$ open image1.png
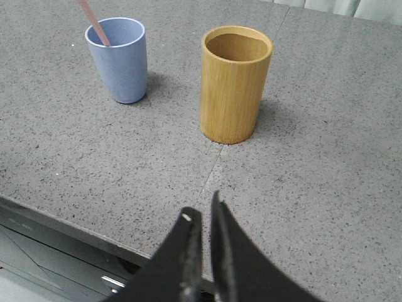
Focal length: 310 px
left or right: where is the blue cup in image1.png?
left
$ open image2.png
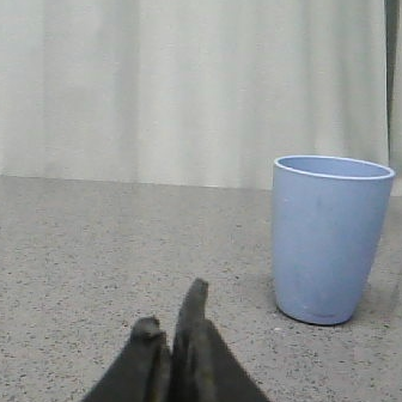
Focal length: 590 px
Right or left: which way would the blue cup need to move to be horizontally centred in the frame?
left
